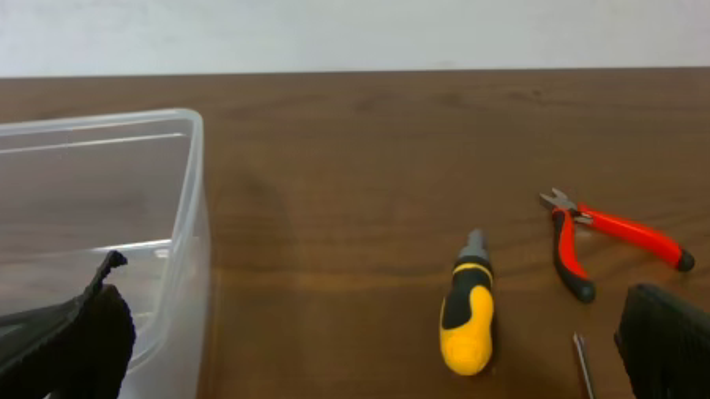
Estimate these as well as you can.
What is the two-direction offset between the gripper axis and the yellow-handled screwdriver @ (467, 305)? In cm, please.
You'd move 5.1 centimeters right and 12.2 centimeters down.
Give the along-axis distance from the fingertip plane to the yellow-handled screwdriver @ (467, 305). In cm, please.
Estimated 14.0 centimeters.
